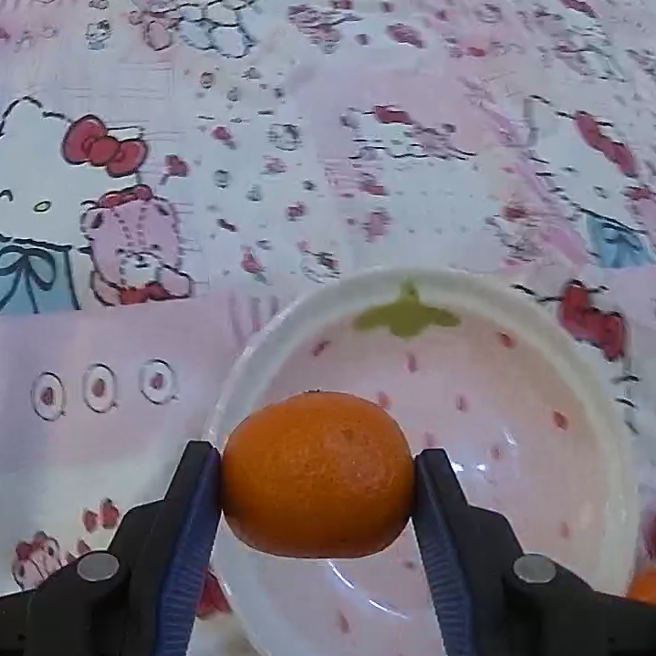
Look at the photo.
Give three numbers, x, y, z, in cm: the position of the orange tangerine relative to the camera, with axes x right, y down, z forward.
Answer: [0.0, 2.9, 10.2]
